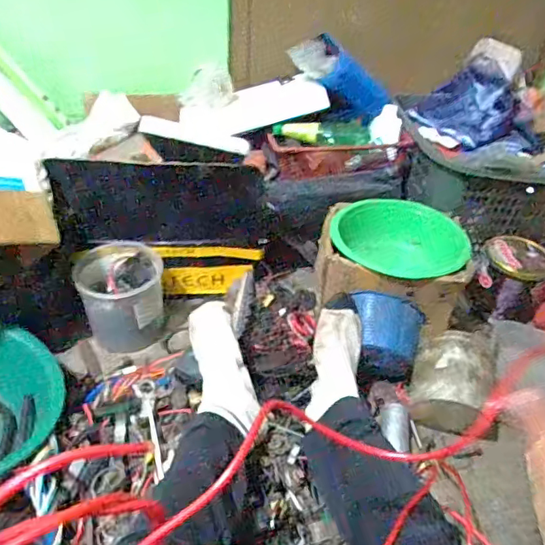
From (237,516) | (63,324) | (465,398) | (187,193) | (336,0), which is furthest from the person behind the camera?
(336,0)

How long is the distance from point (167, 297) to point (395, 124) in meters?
0.655

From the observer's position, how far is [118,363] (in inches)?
39.12

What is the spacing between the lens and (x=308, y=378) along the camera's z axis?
0.946 m

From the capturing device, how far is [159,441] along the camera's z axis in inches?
31.44

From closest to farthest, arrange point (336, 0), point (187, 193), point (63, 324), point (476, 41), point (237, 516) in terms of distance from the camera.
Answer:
point (237, 516) < point (63, 324) < point (187, 193) < point (336, 0) < point (476, 41)

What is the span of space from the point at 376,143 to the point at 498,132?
331 mm

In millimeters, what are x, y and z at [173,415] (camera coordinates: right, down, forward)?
(-173, 249, 874)

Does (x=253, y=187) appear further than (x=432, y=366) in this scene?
Yes

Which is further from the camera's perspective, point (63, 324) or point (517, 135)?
point (517, 135)

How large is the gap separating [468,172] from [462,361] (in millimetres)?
429

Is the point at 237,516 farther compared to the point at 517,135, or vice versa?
the point at 517,135

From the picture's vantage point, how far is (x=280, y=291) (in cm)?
117.9

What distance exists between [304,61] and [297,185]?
273 millimetres

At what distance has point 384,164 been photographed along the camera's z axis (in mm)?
1187

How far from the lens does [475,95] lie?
4.212 ft

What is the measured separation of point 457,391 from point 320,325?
24.6 centimetres

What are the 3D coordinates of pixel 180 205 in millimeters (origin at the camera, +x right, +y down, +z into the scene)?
(-192, -140, 1049)

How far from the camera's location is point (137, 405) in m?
0.856

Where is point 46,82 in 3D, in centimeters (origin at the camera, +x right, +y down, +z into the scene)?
(-56.6, -47.8, 125.5)

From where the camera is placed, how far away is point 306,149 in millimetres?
1158

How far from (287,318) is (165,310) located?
0.261m

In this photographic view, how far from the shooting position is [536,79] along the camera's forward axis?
4.471 feet
